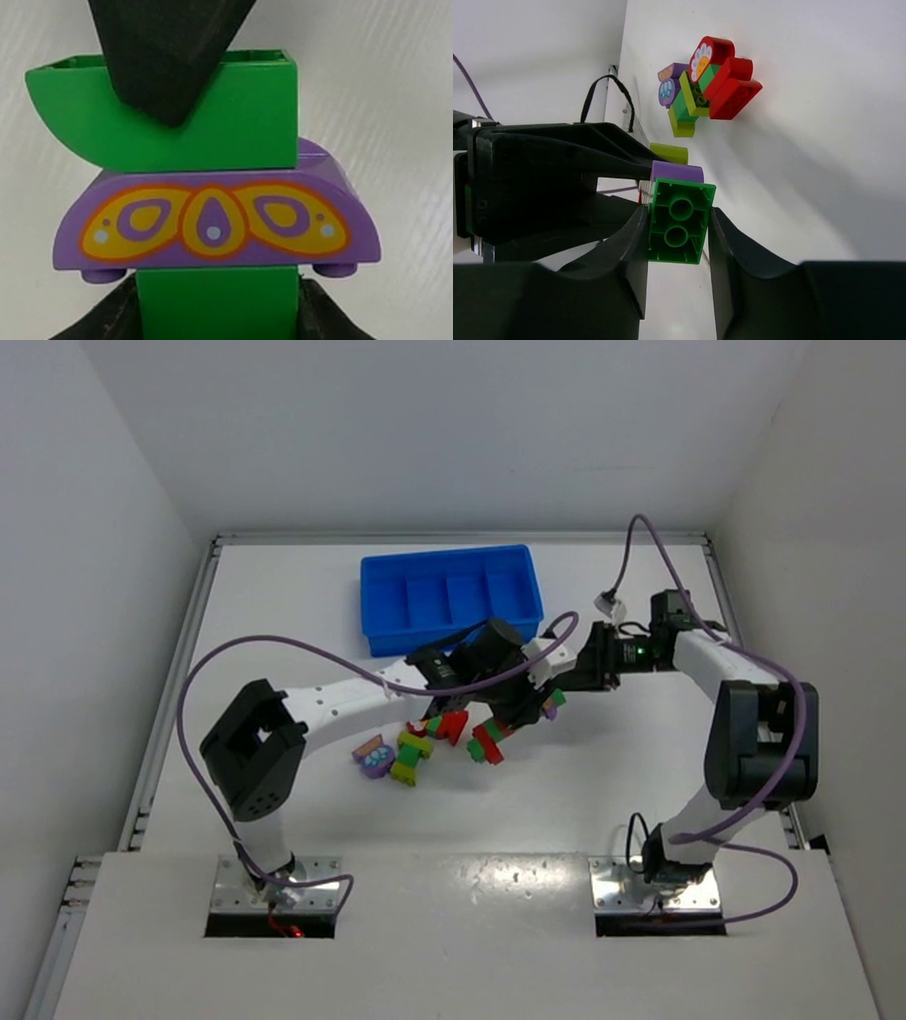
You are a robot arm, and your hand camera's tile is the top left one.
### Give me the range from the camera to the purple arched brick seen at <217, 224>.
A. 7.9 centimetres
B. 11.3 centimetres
B. 11.3 centimetres

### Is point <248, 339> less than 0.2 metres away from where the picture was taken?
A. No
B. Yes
B. Yes

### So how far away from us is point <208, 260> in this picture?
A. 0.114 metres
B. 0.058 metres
A. 0.114 metres

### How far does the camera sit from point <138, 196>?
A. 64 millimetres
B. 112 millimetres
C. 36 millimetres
B. 112 millimetres

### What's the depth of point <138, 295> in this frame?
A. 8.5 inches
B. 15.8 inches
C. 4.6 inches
C. 4.6 inches

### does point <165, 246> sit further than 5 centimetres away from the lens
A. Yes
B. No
A. Yes

